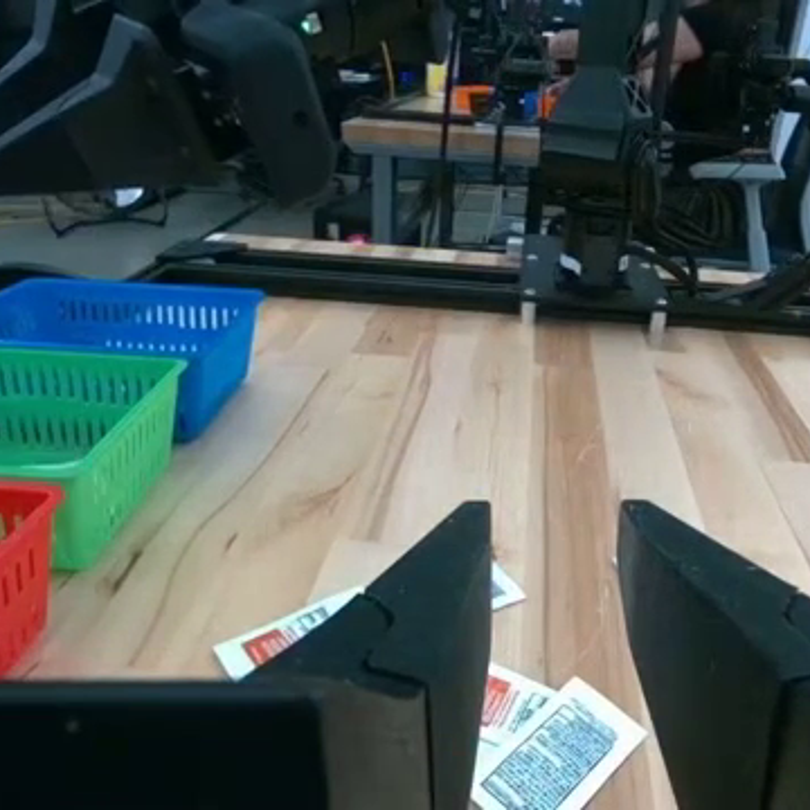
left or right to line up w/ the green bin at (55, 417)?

Horizontally, the green bin at (55, 417) is offset from the gripper to the left.

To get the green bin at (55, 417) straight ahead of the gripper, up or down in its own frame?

For pointing at the green bin at (55, 417), the required vertical shift in gripper coordinates is down.

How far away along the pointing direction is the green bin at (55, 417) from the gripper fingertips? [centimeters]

The along-axis distance from the fingertips to the green bin at (55, 417) works out to 25.3 cm.

